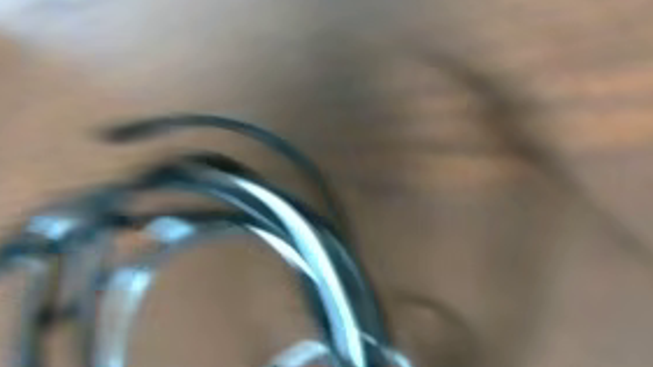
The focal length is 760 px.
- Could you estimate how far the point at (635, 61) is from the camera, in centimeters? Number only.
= 25
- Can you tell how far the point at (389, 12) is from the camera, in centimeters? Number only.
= 37
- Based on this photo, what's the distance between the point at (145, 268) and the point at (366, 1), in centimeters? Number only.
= 21
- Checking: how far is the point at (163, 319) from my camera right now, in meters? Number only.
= 0.43
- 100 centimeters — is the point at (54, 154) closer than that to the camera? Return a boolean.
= true
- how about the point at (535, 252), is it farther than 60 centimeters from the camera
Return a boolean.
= false
